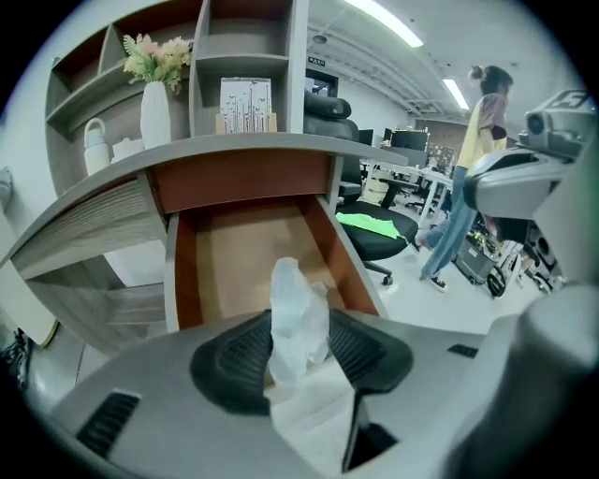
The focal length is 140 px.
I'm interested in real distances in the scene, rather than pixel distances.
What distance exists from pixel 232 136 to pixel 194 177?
7.2 centimetres

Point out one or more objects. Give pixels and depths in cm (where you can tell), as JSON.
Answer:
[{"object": "crumpled white tissue", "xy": [299, 313]}, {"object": "open wooden drawer", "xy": [234, 268], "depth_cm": 16.9}, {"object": "vase", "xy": [154, 113]}]

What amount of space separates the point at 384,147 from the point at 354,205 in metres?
1.845

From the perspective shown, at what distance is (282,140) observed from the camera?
8.7cm

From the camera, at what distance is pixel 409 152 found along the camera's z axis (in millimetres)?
1423

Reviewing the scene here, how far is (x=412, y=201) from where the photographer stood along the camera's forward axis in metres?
2.510

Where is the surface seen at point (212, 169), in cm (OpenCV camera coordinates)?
(-8.6, -6.9, 11.7)

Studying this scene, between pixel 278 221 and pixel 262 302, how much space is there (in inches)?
4.83

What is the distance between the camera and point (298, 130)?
441 millimetres

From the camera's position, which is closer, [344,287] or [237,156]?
[237,156]

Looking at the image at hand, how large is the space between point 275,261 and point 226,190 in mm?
105

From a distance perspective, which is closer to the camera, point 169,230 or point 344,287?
point 169,230

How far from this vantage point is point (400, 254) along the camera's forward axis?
1111mm

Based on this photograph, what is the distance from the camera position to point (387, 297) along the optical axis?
0.800 metres

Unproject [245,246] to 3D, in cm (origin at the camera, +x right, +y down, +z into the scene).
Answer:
(-7.5, 0.9, 18.7)

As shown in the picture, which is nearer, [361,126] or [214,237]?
[214,237]

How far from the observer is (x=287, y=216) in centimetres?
22.8

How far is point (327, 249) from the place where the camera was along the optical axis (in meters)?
0.185
